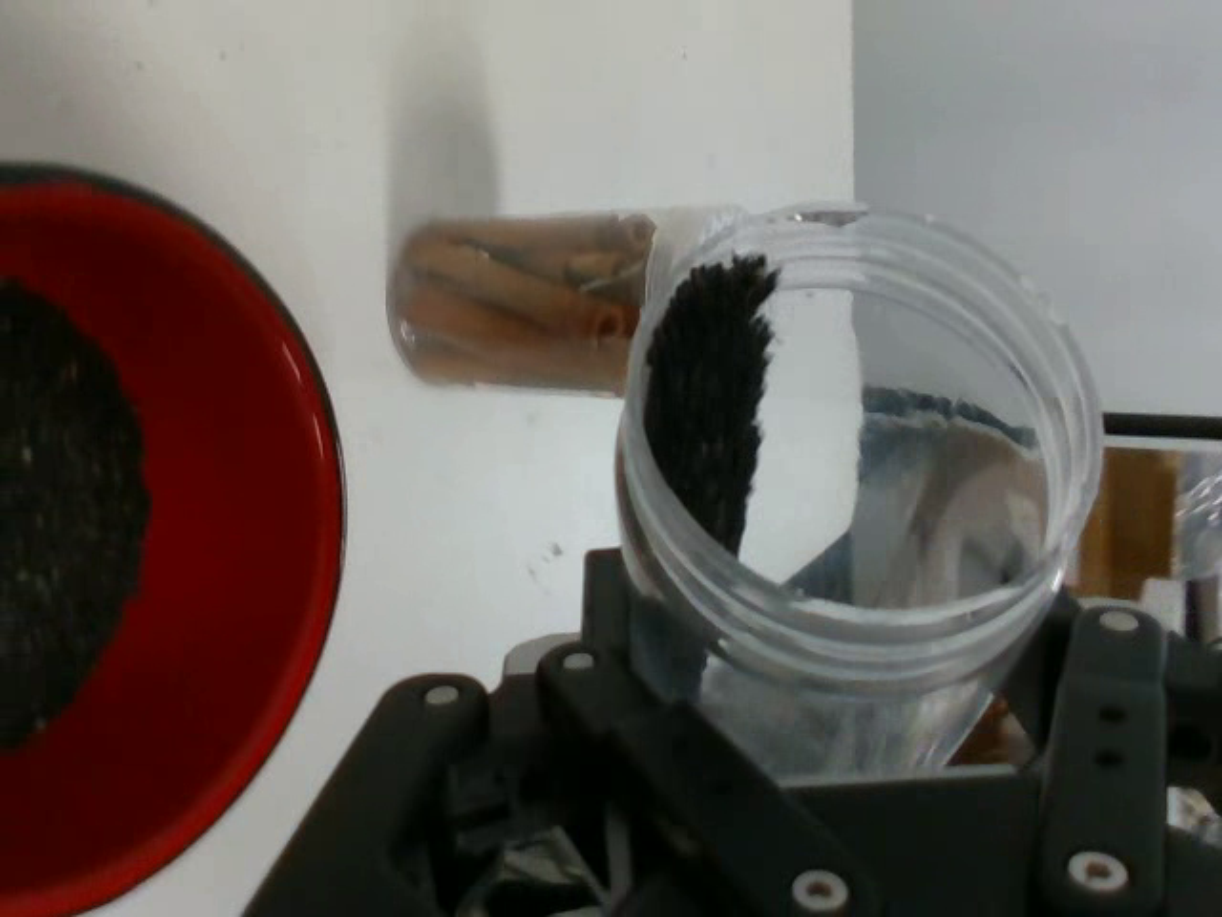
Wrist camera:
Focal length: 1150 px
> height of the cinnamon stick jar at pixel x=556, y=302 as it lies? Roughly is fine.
Around 11 cm
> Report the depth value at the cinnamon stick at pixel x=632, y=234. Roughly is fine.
Around 36 cm
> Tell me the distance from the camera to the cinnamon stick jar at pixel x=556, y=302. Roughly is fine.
Around 37 cm
